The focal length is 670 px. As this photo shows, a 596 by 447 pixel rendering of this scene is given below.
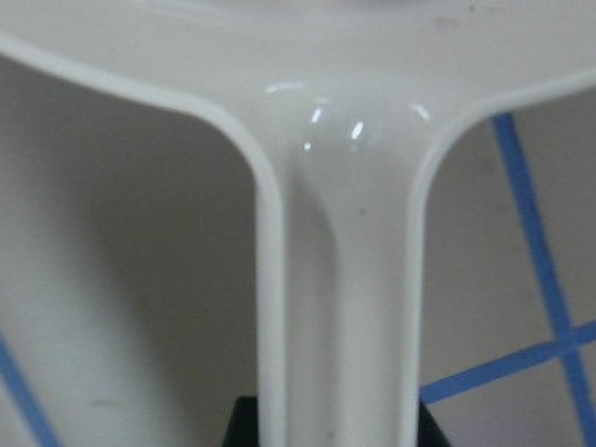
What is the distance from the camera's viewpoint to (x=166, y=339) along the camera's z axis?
282mm

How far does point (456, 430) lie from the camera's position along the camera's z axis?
304mm

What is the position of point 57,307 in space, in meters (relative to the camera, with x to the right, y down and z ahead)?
(-0.099, 0.035, 0.274)

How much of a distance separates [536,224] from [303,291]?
0.600 feet

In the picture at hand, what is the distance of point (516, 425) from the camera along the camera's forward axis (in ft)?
1.007

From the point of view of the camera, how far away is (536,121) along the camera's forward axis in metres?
0.286

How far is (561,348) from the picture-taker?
304 millimetres

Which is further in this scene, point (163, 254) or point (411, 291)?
point (163, 254)

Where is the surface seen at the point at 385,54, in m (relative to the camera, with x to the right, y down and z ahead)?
(0.020, -0.039, 0.158)

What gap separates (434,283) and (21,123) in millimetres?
181

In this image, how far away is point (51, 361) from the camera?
27.7 cm

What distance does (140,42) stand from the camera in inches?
6.04

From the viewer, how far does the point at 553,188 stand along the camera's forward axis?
292 mm

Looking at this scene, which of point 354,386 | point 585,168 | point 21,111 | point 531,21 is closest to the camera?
point 354,386

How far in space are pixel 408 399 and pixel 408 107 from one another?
0.062 meters

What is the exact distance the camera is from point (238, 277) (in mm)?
282

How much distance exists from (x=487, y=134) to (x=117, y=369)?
0.604 feet

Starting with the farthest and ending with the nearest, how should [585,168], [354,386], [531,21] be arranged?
[585,168], [531,21], [354,386]

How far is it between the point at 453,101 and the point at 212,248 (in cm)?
15.3

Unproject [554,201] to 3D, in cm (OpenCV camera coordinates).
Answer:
(11.0, -0.9, 29.3)

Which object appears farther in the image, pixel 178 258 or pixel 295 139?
pixel 178 258

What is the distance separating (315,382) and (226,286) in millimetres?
145

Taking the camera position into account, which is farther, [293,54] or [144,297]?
[144,297]
